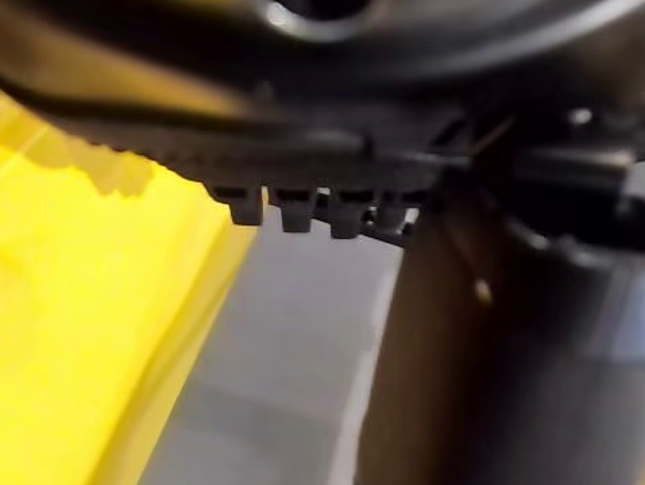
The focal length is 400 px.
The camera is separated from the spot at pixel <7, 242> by 5.5 inches.
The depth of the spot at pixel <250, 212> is 4.7 inches.
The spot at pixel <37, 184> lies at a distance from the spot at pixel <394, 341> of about 5.6 inches.
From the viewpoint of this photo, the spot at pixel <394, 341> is 2.5 inches away.
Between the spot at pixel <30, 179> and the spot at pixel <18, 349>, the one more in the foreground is the spot at pixel <30, 179>.
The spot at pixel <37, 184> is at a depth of 5.7 inches.
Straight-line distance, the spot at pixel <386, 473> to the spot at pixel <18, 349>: 6.6 inches.
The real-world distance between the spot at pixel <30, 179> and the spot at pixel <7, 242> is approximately 0.9 inches.
